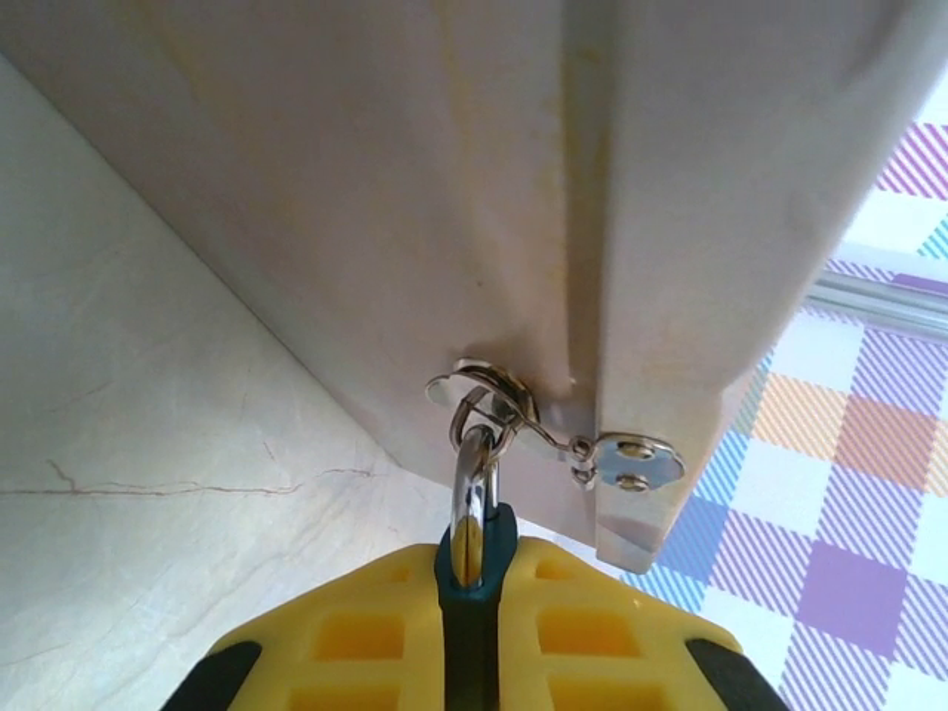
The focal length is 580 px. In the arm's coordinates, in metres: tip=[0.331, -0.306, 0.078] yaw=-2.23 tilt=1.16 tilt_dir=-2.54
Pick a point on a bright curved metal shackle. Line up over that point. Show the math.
Bright curved metal shackle: pixel (474, 452)
Where the gripper would land: (196, 461)
Error right in the image ≈ 0.008 m
Error up in the image ≈ 0.020 m
Image right, in the arm's axes = (cos(yaw), sin(yaw)) = (cos(-2.23), sin(-2.23)) = (-0.612, -0.790)
Image up, in the arm's axes = (-sin(yaw), cos(yaw)) = (0.790, -0.612)
Move = error right × image right + error up × image up = 0.008 × (-0.612, -0.790) + 0.020 × (0.790, -0.612) = (0.011, -0.019) m
Target = tip + move = (0.331, -0.306) + (0.011, -0.019) = (0.342, -0.325) m
Length of the move = √(0.011² + (-0.019)²) = 0.022 m
Lined up before the move (within 0.02 m)? 0.022 ≥ 0.02, so no
